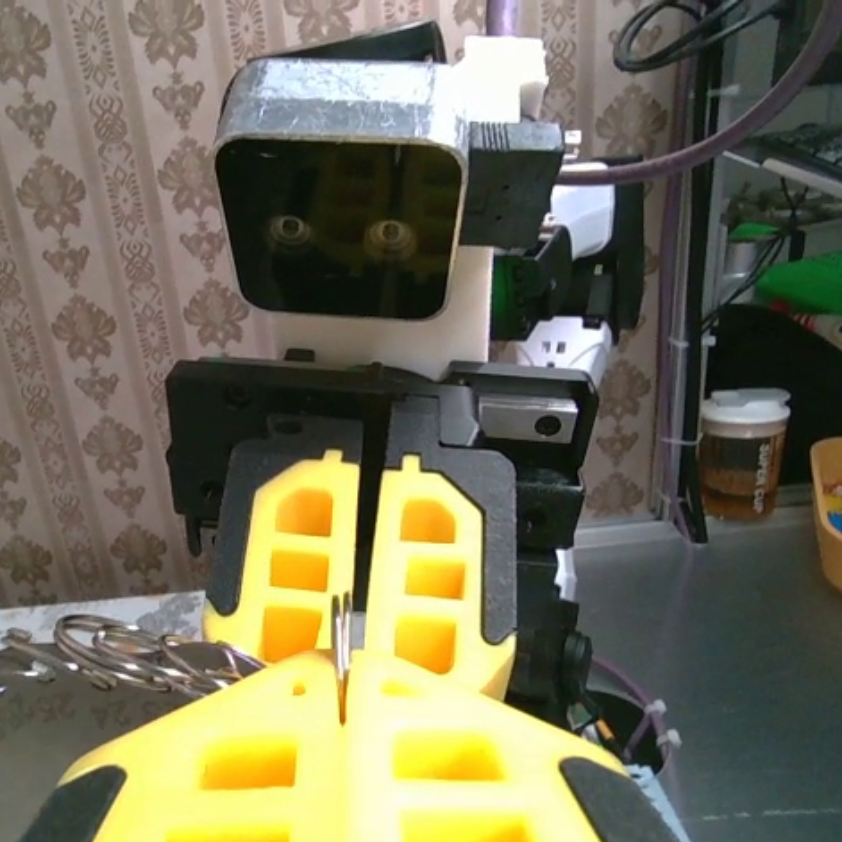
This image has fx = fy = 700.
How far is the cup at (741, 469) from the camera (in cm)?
78.2
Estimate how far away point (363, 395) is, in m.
0.15
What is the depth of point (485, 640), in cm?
11.7
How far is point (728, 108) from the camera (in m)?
0.61
